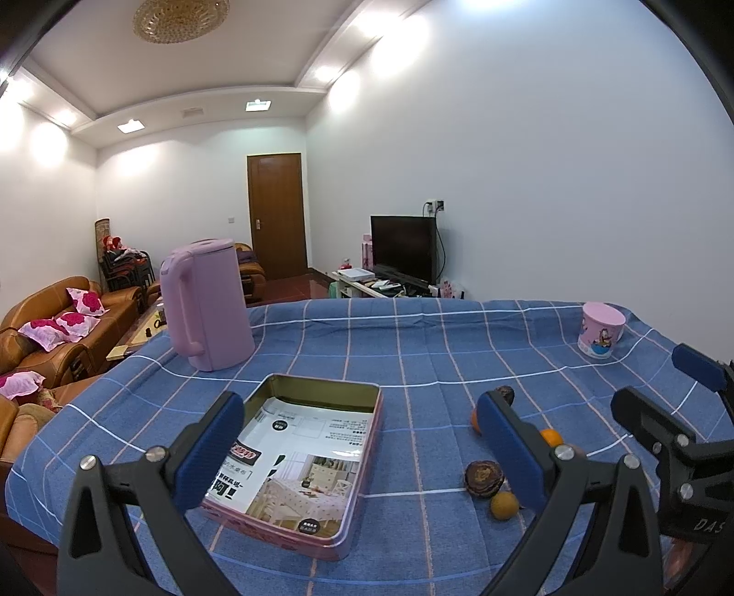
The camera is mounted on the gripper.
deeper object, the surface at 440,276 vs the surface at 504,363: the surface at 440,276
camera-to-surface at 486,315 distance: 516 millimeters
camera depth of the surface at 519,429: 77 millimeters
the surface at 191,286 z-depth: 392 millimeters
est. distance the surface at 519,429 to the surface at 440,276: 1879 millimeters
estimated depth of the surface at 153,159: 2917 millimeters
